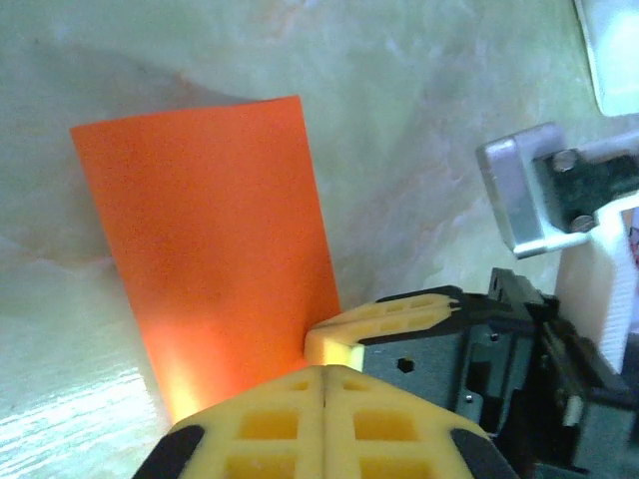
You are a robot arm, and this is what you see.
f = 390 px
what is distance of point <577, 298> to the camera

0.134 meters

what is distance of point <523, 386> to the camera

0.130 meters

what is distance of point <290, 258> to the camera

0.163 meters

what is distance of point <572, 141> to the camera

0.342 meters

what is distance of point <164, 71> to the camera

0.124 meters

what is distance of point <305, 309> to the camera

0.171 meters

